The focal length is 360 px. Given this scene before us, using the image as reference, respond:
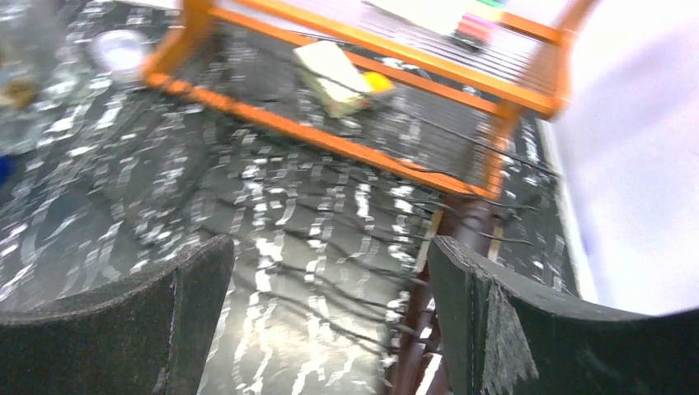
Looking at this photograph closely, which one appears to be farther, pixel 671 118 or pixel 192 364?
pixel 671 118

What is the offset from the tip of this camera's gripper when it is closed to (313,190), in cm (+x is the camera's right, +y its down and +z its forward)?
(-3.9, -3.1, 31.1)

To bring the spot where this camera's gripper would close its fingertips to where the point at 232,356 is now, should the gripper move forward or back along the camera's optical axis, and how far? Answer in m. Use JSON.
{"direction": "forward", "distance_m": 0.206}

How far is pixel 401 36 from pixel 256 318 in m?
0.35

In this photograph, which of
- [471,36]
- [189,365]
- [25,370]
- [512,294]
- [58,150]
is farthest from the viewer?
[58,150]

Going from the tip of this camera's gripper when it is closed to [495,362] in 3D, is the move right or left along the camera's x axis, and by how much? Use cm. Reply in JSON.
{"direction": "right", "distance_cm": 4.3}

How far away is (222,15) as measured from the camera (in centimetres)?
56.1

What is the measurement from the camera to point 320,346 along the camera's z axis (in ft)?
1.23

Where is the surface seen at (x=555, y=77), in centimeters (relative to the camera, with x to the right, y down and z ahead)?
(22.3, -13.5, 38.6)

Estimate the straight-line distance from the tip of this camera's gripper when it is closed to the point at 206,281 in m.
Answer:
0.05

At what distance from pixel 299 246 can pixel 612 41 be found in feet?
1.80

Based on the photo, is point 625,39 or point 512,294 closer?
point 512,294

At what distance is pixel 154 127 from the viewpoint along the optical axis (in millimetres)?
465

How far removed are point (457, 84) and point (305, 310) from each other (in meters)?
0.43

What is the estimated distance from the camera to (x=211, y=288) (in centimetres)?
12.4

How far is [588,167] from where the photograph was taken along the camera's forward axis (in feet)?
1.75

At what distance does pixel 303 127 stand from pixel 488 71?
23.6 cm

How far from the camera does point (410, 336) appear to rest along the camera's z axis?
0.35m

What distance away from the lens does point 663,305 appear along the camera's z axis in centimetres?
39.2

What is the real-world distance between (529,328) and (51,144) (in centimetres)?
54.5

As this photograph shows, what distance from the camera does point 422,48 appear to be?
15.48 inches

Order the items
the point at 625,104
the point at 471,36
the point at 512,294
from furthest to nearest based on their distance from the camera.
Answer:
the point at 625,104, the point at 471,36, the point at 512,294

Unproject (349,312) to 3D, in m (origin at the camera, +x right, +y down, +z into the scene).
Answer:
(0.000, 0.123, 0.395)

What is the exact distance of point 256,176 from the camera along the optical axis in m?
0.46

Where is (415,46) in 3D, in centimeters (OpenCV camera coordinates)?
(7.3, -17.1, 39.4)

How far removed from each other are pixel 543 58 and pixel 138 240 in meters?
0.52

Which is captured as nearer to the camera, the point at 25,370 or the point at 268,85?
the point at 25,370
